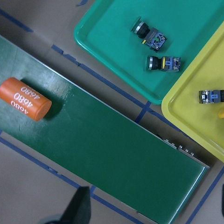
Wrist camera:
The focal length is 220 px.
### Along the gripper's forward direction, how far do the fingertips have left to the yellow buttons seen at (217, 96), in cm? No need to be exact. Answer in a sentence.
The forward distance from the fingertips along the gripper's pointing direction to the yellow buttons seen at (217, 96) is 32 cm.

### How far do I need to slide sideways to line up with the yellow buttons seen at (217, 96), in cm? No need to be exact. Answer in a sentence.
To line the gripper up with the yellow buttons seen at (217, 96), it needs to move 16 cm right.

